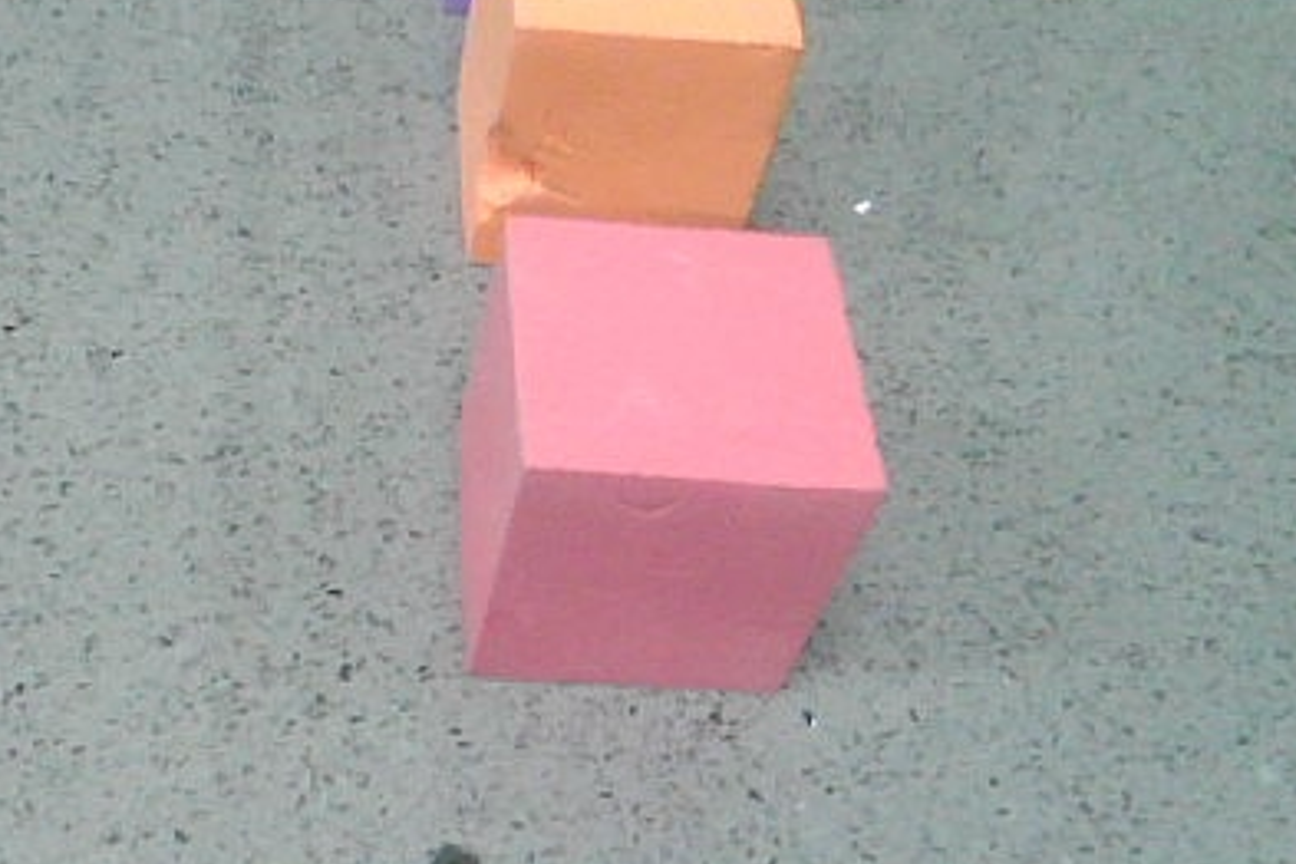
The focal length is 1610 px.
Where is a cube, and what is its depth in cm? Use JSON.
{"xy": [667, 443], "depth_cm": 25.7}
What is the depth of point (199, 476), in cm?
32.0
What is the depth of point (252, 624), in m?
0.300
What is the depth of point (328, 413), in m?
0.334
